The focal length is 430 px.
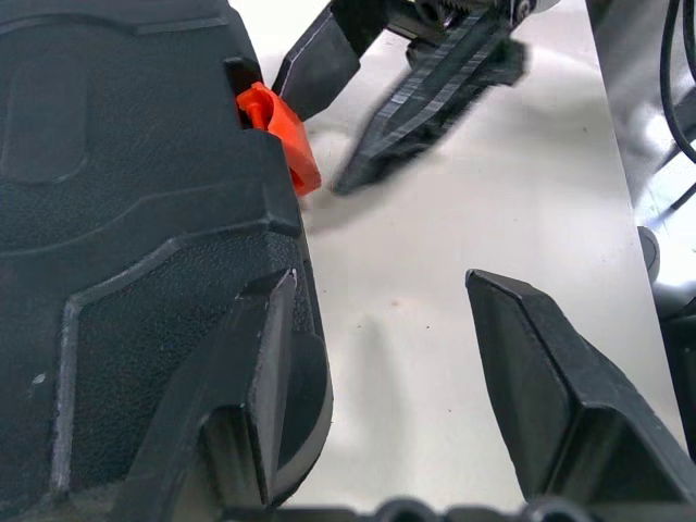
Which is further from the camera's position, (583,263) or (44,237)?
(583,263)

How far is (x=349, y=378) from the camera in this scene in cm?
14.8

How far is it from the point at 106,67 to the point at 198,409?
0.459ft

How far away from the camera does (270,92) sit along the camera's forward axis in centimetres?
15.5

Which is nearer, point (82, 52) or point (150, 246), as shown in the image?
point (150, 246)

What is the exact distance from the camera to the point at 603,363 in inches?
2.62

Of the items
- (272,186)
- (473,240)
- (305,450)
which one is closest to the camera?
(305,450)

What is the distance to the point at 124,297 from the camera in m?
0.11

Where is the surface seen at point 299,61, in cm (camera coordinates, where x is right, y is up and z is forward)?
(-1.8, 7.7, 16.2)

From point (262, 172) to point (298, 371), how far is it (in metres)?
0.06

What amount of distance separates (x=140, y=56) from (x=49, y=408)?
0.401 feet

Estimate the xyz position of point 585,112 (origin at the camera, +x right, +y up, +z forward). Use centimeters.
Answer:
(13.5, 8.5, 24.1)

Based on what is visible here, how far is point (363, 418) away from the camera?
142 millimetres

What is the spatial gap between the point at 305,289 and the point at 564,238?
13.3 centimetres

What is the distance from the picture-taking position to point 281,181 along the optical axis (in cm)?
12.9

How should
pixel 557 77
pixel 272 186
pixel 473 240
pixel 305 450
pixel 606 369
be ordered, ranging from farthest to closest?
1. pixel 557 77
2. pixel 473 240
3. pixel 272 186
4. pixel 305 450
5. pixel 606 369

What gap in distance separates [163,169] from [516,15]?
124 millimetres

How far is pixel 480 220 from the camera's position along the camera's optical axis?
0.19m

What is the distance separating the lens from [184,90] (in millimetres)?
146

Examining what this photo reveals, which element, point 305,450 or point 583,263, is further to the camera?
point 583,263

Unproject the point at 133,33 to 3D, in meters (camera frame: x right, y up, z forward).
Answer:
(-0.080, 0.085, 0.157)

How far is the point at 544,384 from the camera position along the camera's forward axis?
0.07 metres

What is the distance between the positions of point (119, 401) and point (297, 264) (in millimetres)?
54
